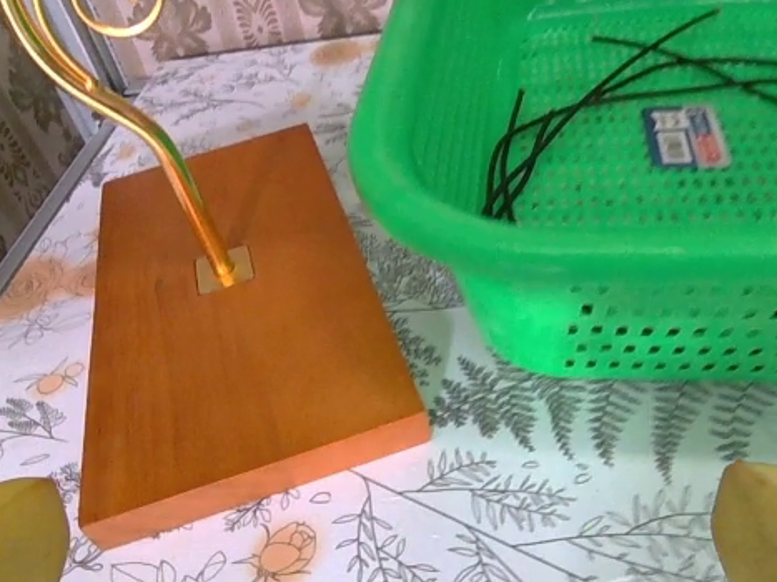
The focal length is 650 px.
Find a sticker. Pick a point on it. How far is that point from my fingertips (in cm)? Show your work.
Where the fingertips would meet: pixel (387, 504), depth ≈ 9.4 cm
Sticker: pixel (686, 133), depth ≈ 32.2 cm
Forward = object depth − fingertip depth = 32.2 − 9.4 = 22.8 cm
Right of the fingertips ≈ 15.4 cm
Down from the fingertips ≈ -10.1 cm
Total distance = √(forward² + right² + down²) = √(22.8² + 15.4² + (-10.1)²) = 29.3 cm
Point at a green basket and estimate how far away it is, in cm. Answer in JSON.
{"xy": [756, 270], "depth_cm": 14.1}
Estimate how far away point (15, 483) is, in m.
0.087
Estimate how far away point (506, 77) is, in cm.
39.1
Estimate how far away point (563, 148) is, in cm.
33.4
